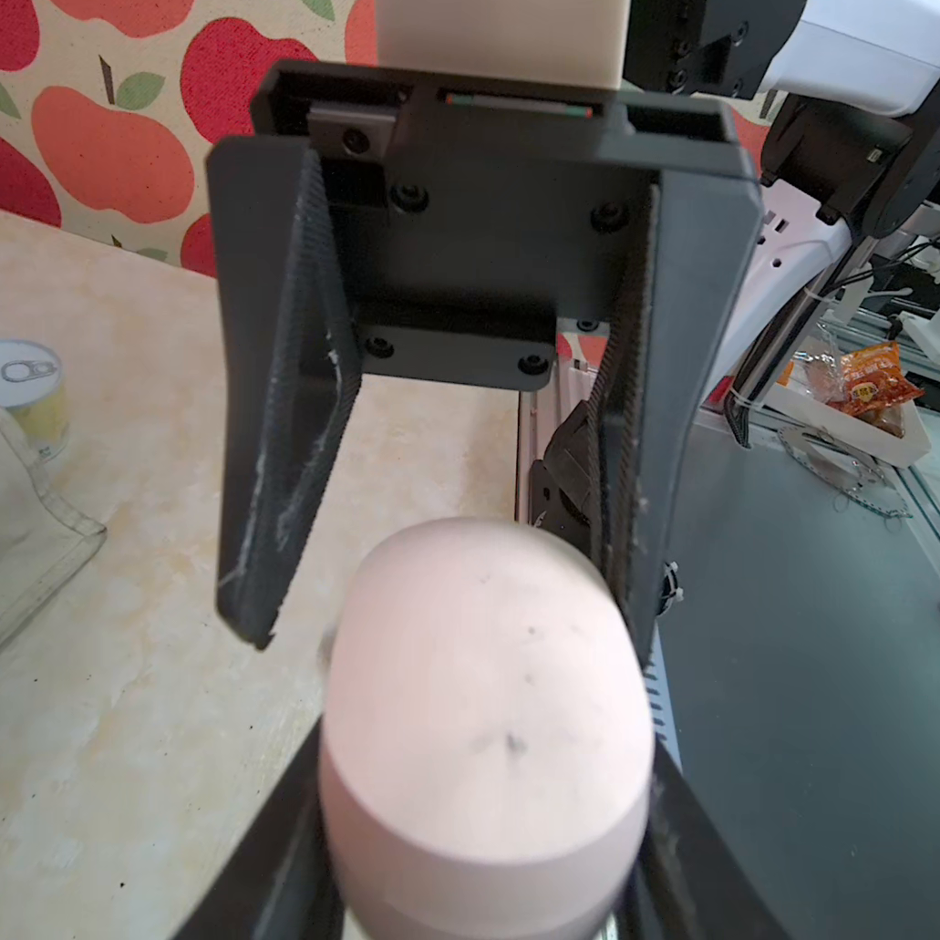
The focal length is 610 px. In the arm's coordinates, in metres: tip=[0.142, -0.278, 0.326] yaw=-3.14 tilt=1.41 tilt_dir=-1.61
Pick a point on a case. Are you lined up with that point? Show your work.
Case: at (483, 704)
Where the gripper would land if it went straight down: (479, 731)
Gap right in the picture ≈ -0.007 m
Gap up in the picture ≈ -0.011 m (measured parallel to the ground, though from here the point appears above the landing spot)
Picture right, in the arm's axes = (cos(yaw), sin(yaw)) = (cos(-3.14), sin(-3.14)) = (-1.000, -0.002)
Picture up, in the arm's axes = (-sin(yaw), cos(yaw)) = (0.002, -1.000)
Move = gap right × picture right + gap up × picture up = -0.007 × (-1.000, -0.002) + (-0.011) × (0.002, -1.000) = (0.007, 0.011) m
Goal = tip + move = (0.142, -0.278) + (0.007, 0.011) = (0.149, -0.267) m
Length of the move = √(0.007² + 0.011²) = 0.013 m
Lined up (within 0.02 m)? 0.013 < 0.02, so yes
